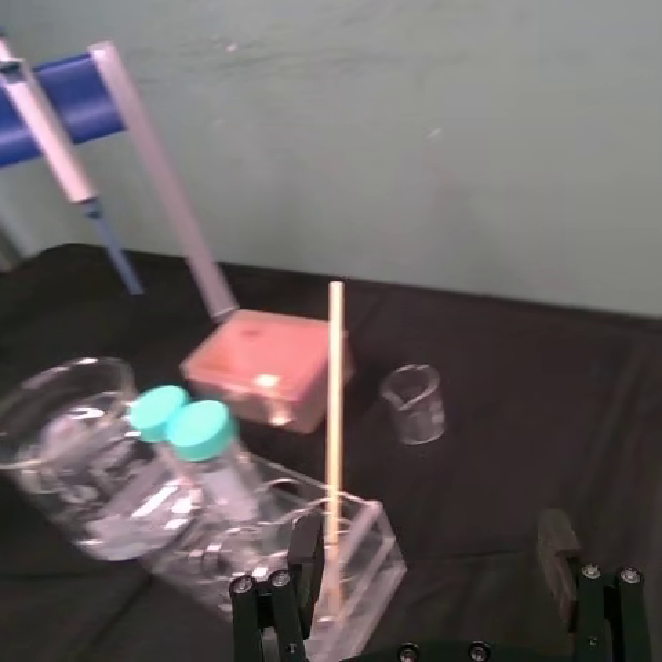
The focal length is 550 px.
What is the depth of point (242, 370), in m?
0.441
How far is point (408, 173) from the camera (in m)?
0.823
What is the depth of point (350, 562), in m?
0.317
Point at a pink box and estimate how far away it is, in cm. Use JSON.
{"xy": [261, 364], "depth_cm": 44.2}
